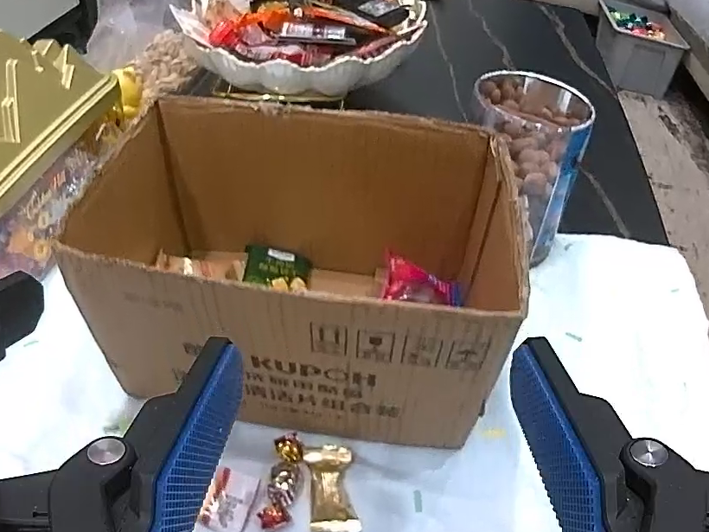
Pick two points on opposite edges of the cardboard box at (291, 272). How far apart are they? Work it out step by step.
Real span ≈ 19.9 cm
Edge pixels: (273, 425), (311, 109)
Span in pixels = √((311 - 273)² + (425 - 109)²) = 318 px
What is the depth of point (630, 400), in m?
0.342
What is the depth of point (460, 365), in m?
0.241
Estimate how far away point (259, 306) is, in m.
0.227
